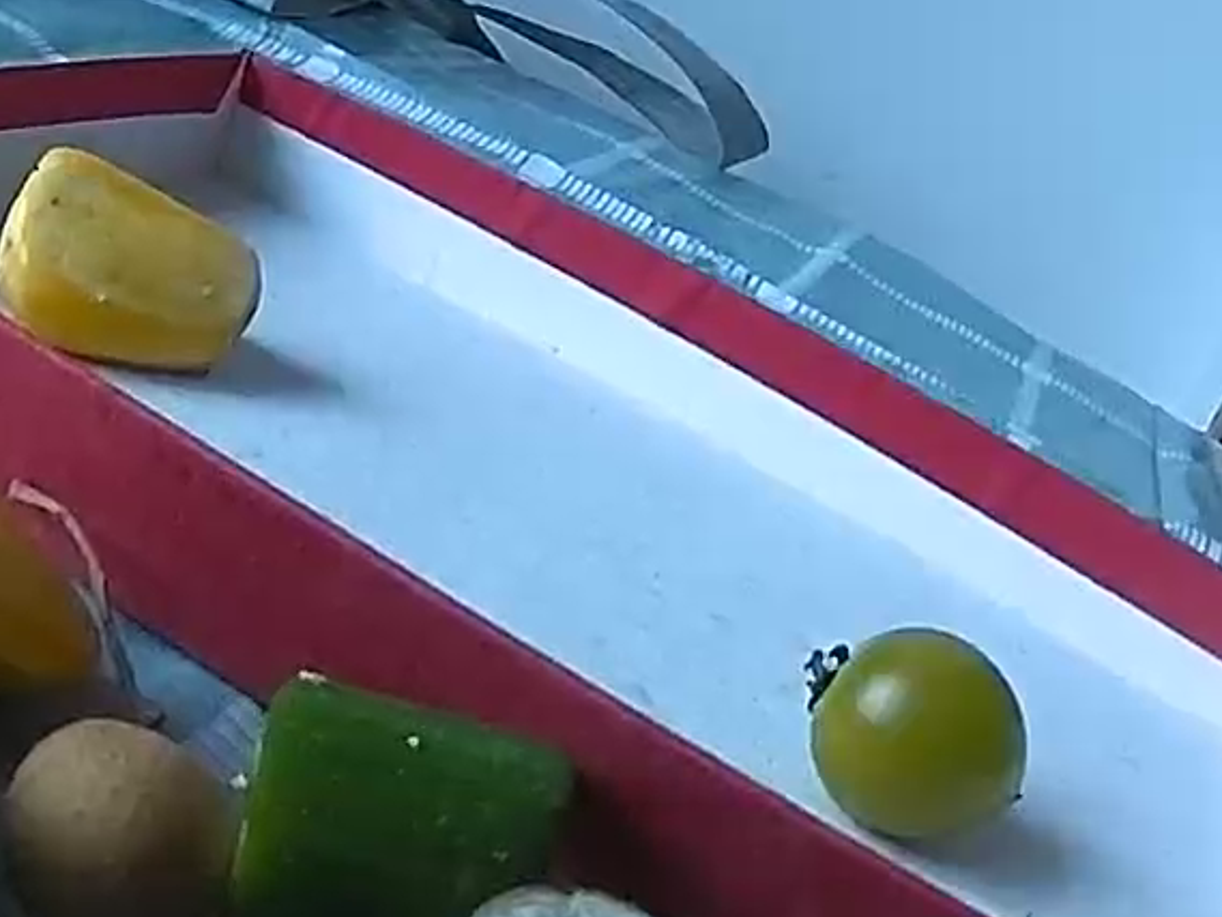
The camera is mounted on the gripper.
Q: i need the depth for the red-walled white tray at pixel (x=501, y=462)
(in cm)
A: 32.0cm
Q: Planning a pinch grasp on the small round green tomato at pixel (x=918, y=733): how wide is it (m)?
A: 0.034m
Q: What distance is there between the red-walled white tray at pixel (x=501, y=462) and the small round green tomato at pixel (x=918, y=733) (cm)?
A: 11.1cm
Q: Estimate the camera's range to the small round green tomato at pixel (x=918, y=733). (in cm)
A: 24.6cm
